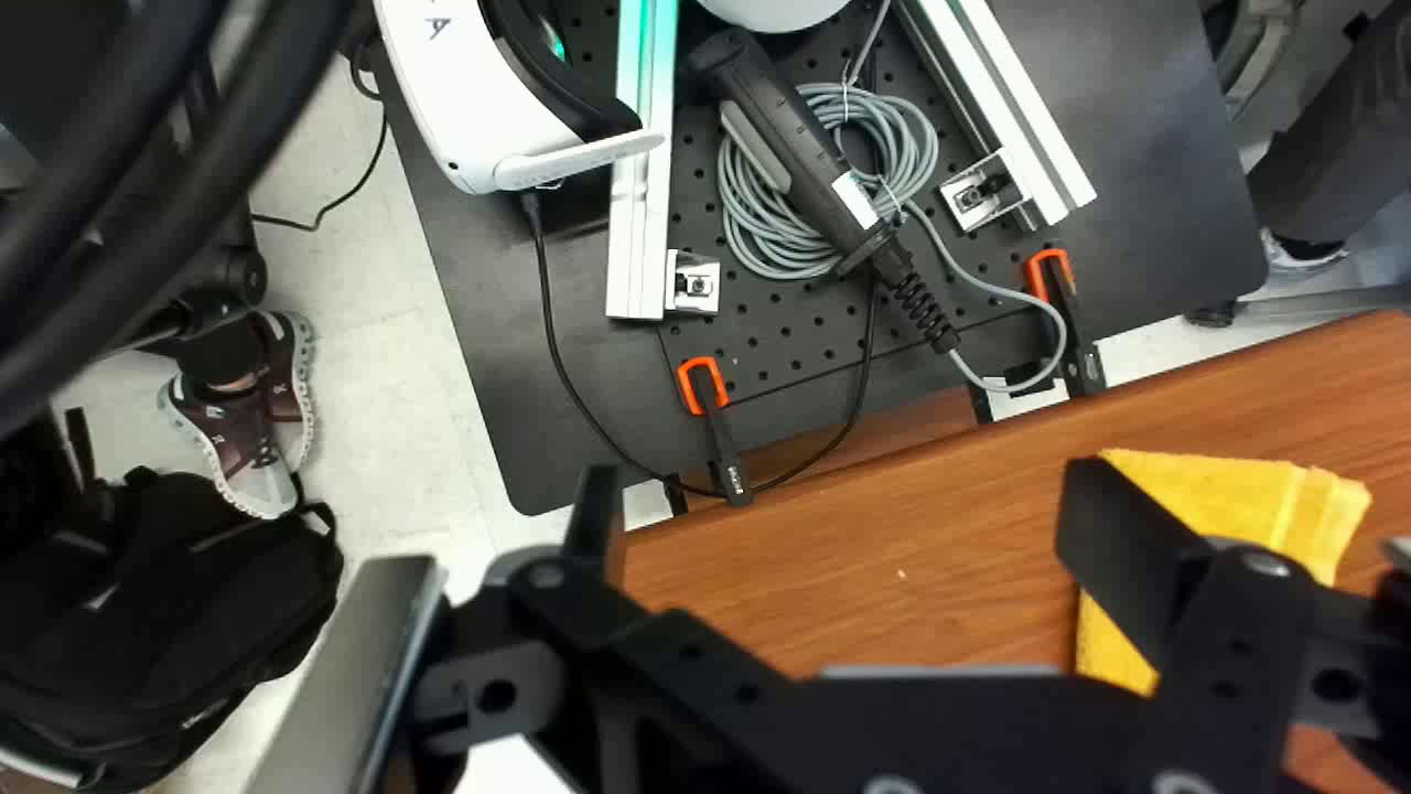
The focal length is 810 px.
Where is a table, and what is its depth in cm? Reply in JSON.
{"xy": [794, 597], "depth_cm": 56.2}
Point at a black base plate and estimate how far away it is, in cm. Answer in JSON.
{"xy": [485, 364], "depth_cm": 58.9}
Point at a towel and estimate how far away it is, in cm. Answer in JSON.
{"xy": [1246, 501], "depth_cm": 52.0}
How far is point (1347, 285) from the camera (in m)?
1.294
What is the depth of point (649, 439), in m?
0.600
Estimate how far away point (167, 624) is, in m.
1.078
